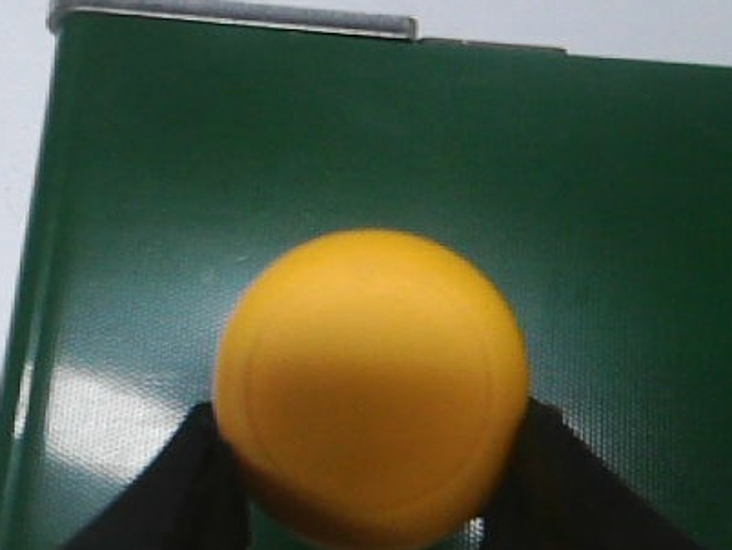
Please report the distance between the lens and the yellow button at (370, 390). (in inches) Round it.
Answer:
Maybe 4 in.
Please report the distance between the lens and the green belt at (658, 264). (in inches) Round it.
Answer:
Maybe 8 in.
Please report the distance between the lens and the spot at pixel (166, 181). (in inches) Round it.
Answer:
Maybe 8 in.
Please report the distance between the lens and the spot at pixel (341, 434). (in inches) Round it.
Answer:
Maybe 4 in.
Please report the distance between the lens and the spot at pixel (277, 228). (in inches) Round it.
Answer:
Maybe 8 in.
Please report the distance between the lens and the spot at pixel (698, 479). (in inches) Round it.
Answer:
Maybe 7 in.
